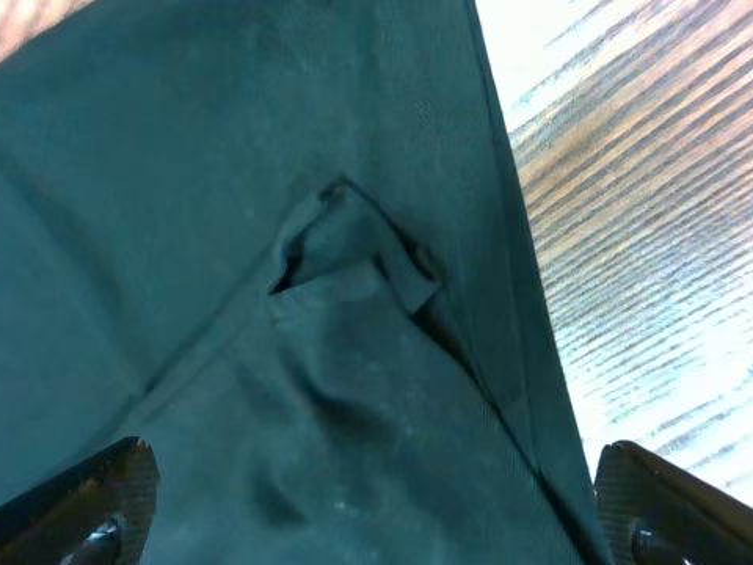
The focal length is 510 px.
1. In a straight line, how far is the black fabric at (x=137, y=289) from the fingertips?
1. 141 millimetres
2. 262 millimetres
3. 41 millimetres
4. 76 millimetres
1. 141 millimetres
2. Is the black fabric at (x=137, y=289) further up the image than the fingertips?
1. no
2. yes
2. yes
